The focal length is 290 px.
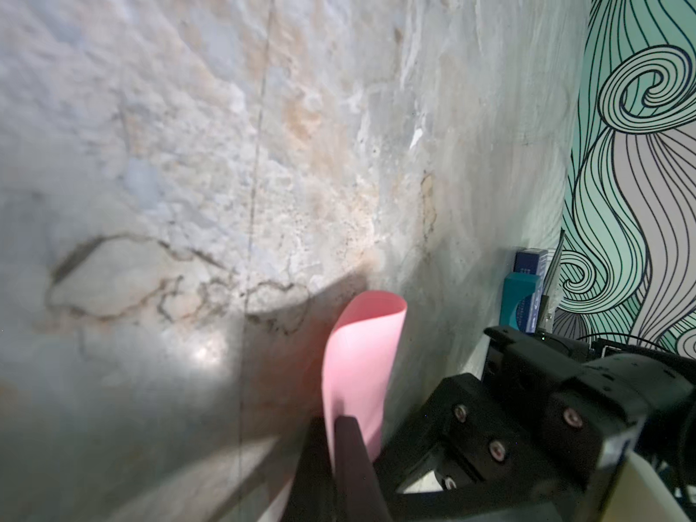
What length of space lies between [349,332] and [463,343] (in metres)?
0.148

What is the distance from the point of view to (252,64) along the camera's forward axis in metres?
0.064

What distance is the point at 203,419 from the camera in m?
0.067

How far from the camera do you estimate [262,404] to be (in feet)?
0.260

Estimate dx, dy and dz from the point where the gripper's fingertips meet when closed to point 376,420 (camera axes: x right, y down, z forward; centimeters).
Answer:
(1.6, 0.7, 2.2)

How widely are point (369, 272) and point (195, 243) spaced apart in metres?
0.064

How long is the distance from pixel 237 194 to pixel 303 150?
2.3cm

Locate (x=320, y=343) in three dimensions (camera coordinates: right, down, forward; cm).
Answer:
(-0.9, 2.5, 9.4)

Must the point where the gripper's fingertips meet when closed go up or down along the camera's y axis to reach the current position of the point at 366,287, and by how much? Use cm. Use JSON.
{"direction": "up", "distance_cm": 4.3}

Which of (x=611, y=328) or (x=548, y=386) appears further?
(x=611, y=328)

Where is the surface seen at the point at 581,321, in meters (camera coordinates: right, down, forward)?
(0.537, 0.131, 0.704)

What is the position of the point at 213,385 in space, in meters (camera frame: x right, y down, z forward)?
(-0.032, 0.028, 0.067)

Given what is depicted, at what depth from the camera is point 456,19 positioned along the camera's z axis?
134mm

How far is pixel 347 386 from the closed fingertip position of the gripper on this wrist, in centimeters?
1.4

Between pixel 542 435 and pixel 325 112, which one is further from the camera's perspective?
pixel 542 435

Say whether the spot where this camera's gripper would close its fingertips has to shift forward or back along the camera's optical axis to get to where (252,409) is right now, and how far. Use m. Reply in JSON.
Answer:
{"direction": "back", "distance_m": 0.017}

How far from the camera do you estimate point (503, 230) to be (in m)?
0.247

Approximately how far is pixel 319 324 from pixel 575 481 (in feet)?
0.374

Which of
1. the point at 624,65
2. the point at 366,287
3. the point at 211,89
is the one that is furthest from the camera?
the point at 624,65

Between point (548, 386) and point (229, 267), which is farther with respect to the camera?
point (548, 386)

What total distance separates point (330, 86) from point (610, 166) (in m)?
0.678

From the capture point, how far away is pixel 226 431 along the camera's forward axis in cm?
7.2

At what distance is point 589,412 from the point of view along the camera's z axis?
4.55 inches

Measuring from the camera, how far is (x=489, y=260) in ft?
0.753

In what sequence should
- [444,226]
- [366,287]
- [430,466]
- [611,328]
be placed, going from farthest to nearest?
[611,328] → [444,226] → [430,466] → [366,287]

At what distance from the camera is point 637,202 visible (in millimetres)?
555

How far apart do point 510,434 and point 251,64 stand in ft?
0.497
